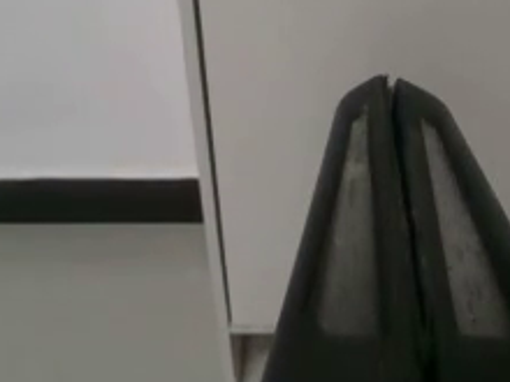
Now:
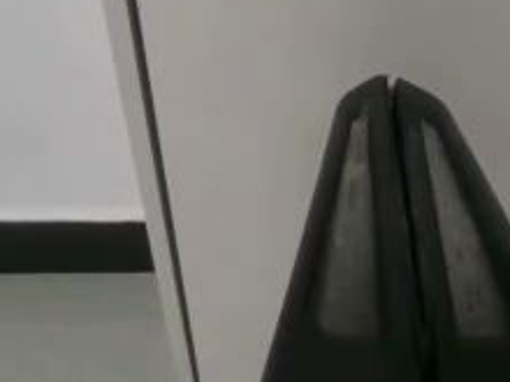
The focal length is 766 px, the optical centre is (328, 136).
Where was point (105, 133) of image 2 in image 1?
[150, 104]
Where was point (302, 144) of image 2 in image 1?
[317, 95]
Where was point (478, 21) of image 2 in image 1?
[430, 16]
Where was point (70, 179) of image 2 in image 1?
[120, 142]
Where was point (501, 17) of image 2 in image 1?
[444, 14]
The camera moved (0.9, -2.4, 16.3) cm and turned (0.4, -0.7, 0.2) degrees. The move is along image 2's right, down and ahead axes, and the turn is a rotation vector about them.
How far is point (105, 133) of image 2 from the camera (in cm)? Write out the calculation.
In image 1: (150, 104)
Lens distortion: small
Without the rotation = (150, 104) rotated by (-0.4, 0.7, -0.2) degrees = (160, 110)
Disparity in x = 160 - 105 = 55 px
Pixels from centre = 160 - 328 = -168 px
Depth = (focal length · move right - pixels from centre · move ahead) / disparity = (766 · 0.9 - (-168) · 16.3) / 55 = (689.4 - (-2738.4)) / 55 = 3427.8 / 55 = 62.3 cm
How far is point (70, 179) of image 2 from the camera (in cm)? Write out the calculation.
In image 1: (120, 142)
Lens distortion: small
Without the rotation = (120, 142) rotated by (-0.4, 0.7, -0.2) degrees = (130, 148)
Disparity in x = 130 - 70 = 60 px
Pixels from centre = 130 - 328 = -198 px
Depth = (focal length · move right - pixels from centre · move ahead) / disparity = (766 · 0.9 - (-198) · 16.3) / 60 = (689.4 - (-3227.4)) / 60 = 3916.8 / 60 = 65.3 cm
